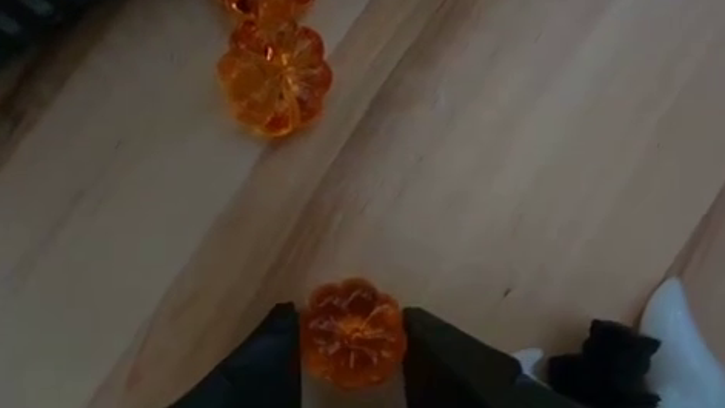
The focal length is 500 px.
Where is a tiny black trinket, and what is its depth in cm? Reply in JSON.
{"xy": [608, 365], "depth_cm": 9.7}
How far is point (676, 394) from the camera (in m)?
0.10
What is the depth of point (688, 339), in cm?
9.9
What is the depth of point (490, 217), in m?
0.10
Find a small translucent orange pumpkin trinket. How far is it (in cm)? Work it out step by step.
Location: (353, 331)
Edge pixels: (346, 280), (359, 389)
Size in the image = √((359 - 346)² + (389 - 280)²) = 110 px
Real size ≈ 2.1 cm
Depth = focal length · real size / size in the image = 500 · 2.1 / 110 = 9.5 cm
